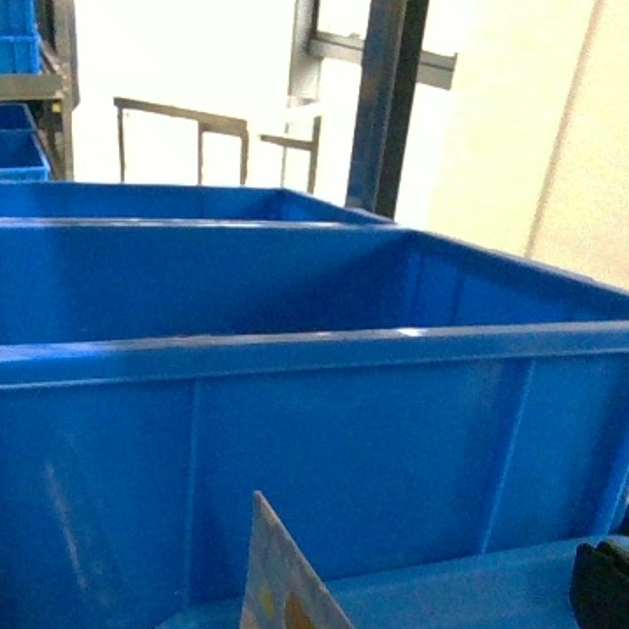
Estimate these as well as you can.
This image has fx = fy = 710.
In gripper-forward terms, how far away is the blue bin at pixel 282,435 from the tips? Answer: 22.6 cm from the fingertips.
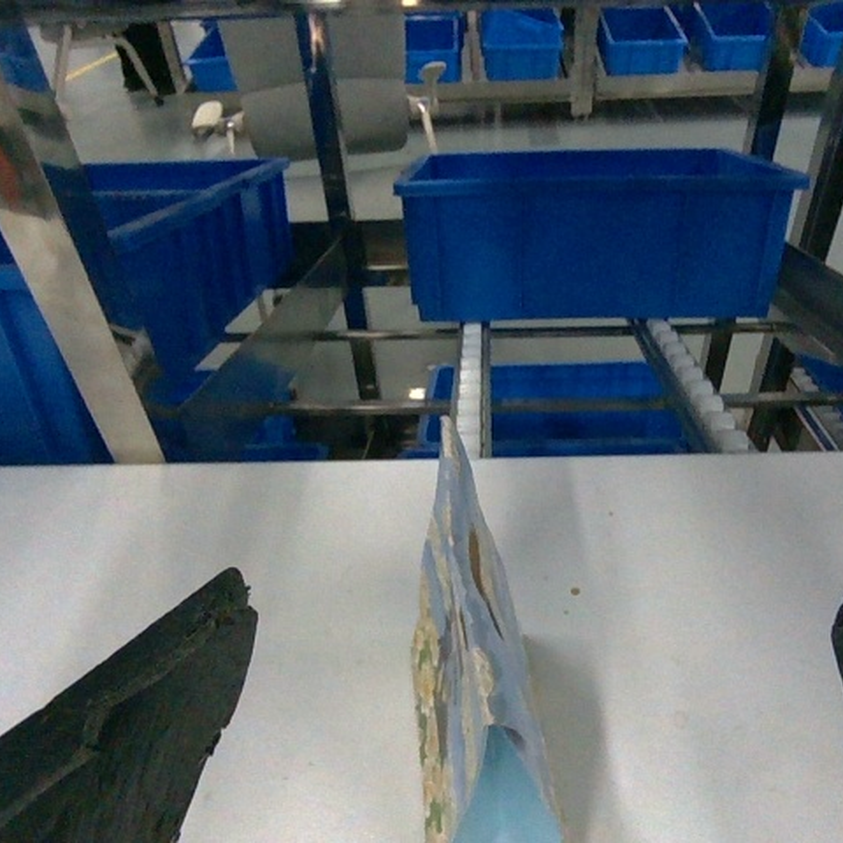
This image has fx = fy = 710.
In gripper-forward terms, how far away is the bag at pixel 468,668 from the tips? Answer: 7.5 cm from the fingertips.
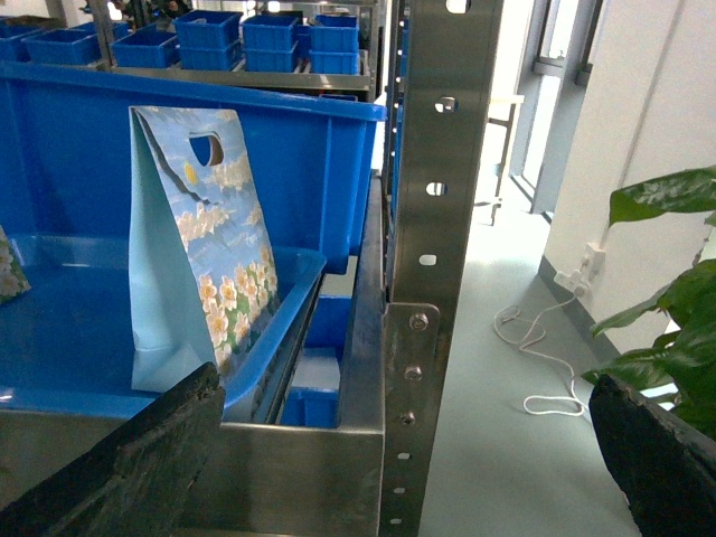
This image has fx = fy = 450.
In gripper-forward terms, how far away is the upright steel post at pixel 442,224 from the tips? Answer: 17.7 cm from the fingertips.
